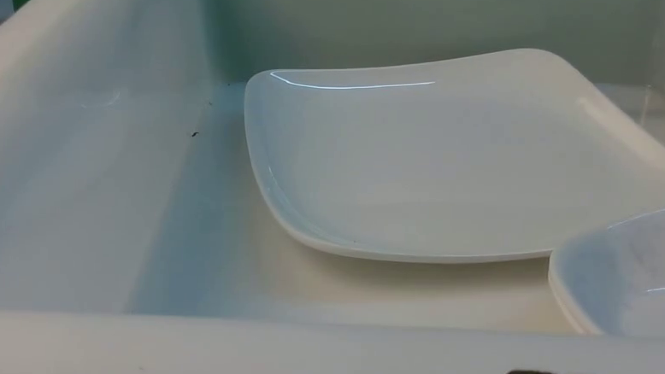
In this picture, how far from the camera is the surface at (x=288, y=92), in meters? 0.572 m
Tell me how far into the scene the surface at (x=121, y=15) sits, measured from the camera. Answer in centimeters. 39.2 cm
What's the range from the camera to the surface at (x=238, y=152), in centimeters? 50.6 cm
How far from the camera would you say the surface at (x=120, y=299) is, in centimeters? 36.2 cm
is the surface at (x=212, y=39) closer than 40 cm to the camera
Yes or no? no
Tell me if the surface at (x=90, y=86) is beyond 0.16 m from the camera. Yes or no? yes
